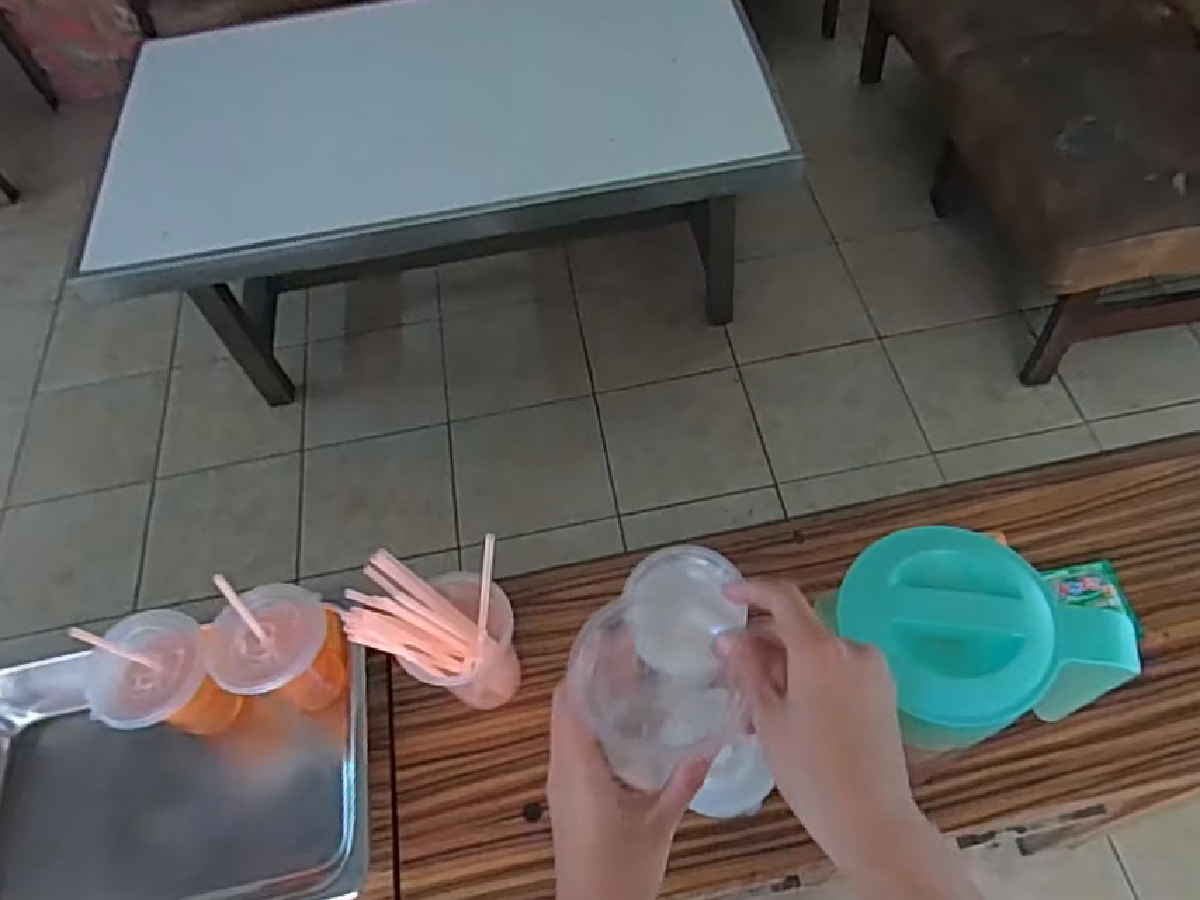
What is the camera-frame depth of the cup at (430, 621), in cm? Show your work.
Edges: (341, 618), (514, 618)
True span parallel to the image plane ≈ 13.5 cm
Span in the image = 514 - 341 = 173 px
Focal length ≈ 800 px
Distance = focal length * true span / span in the image = 800 * 13.5 / 173 = 62.4 cm
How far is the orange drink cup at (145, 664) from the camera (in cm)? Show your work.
Edges: (86, 698), (243, 698)
True span parallel to the image plane ≈ 13.1 cm
Span in the image = 243 - 86 = 157 px
Distance = focal length * true span / span in the image = 800 * 13.1 / 157 = 66.8 cm
